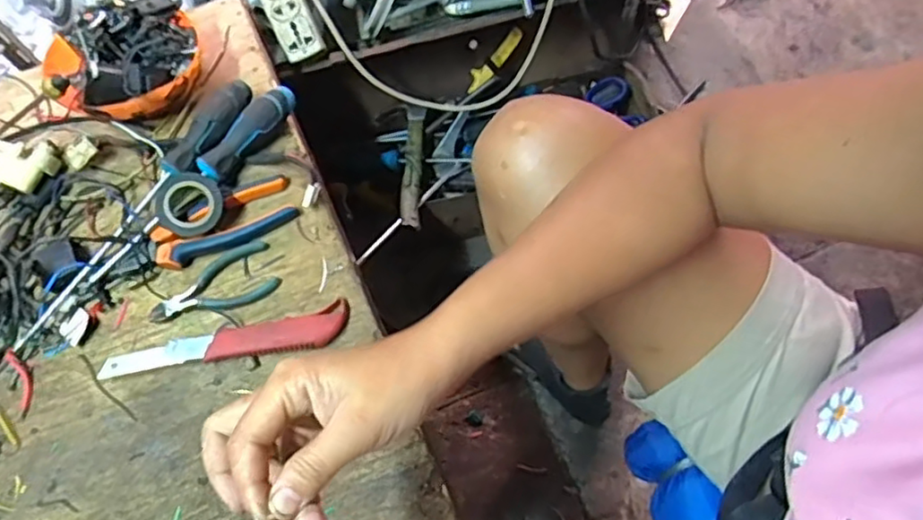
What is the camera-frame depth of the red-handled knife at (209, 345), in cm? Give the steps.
Edges: (97, 378), (348, 316)
Real span across the line of sight ≈ 22.2 cm
Span in the image = √((348 - 97)² + (378 - 316)²) = 259 px
Focal length ≈ 650 px
Distance from the camera = focal length · real span / span in the image = 650 · 22.2 / 259 = 55.7 cm
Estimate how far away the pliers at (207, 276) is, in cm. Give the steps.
Edges: (151, 320), (275, 276)
Real span across the line of sight ≈ 11.9 cm
Span in the image = √((275 - 151)² + (320 - 276)²) = 132 px
Distance from the camera = focal length · real span / span in the image = 650 · 11.9 / 132 = 58.6 cm
